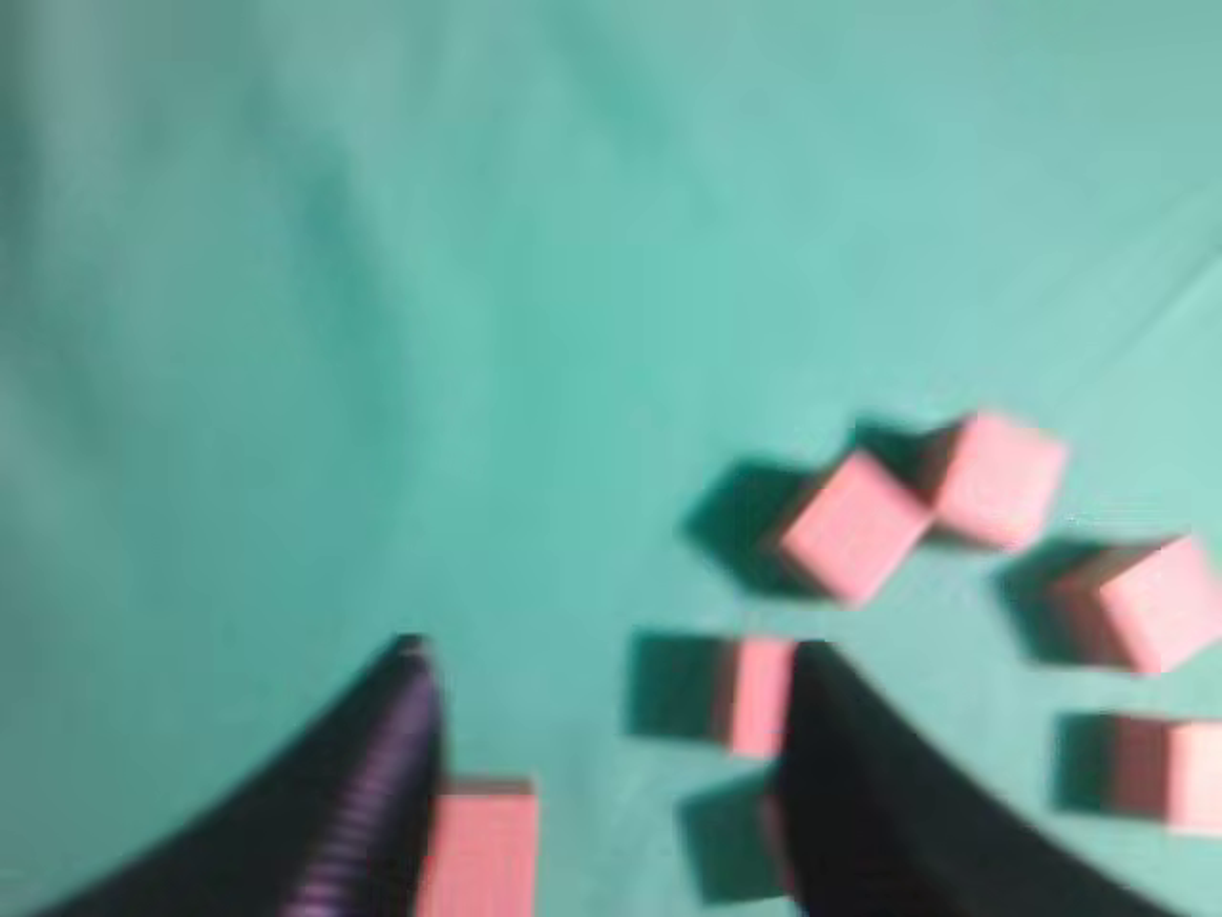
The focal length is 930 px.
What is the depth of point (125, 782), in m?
0.25
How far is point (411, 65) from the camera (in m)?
0.28
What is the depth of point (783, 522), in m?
0.27
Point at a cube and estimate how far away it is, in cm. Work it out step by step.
Location: (846, 539)
Endpoints: (812, 581), (894, 481)
Span in the image = √((894 − 812)² + (581 − 481)²) = 129 px
True span ≈ 3.6 cm
Distance from the camera = focal length × true span / span in the image = 930 × 3.6 / 129 = 26.0 cm
